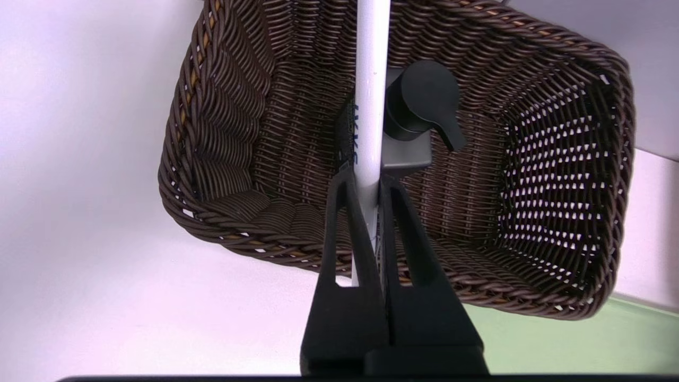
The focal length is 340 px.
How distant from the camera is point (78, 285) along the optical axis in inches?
10.12

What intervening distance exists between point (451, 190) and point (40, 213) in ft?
1.110

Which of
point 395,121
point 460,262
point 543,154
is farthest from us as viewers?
point 543,154

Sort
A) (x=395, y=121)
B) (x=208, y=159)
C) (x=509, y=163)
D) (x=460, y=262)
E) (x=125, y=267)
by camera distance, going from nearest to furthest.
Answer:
(x=395, y=121)
(x=208, y=159)
(x=460, y=262)
(x=125, y=267)
(x=509, y=163)

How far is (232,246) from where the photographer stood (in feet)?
0.612

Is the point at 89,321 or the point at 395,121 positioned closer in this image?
the point at 395,121

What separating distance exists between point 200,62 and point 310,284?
0.187 m

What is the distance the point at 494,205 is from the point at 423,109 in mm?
197

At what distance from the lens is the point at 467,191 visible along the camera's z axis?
0.319 meters

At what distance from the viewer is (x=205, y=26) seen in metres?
0.197

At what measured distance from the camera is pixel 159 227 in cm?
27.4

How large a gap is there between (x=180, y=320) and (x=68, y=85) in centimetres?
21.3

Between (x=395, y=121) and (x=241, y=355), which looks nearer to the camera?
(x=395, y=121)

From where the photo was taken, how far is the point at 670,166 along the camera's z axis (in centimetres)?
38.7

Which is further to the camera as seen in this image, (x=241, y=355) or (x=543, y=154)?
(x=543, y=154)

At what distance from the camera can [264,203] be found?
26.1cm

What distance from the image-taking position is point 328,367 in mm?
65

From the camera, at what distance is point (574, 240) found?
250 millimetres

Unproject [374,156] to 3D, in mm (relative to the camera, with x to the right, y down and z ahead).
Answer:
(12, -12, 111)

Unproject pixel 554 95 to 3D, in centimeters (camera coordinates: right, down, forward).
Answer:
(18.0, -8.2, 28.4)

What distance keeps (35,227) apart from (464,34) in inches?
13.97

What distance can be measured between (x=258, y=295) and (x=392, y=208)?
205 millimetres

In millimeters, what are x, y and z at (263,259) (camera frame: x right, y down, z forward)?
(-42, 37, 191)
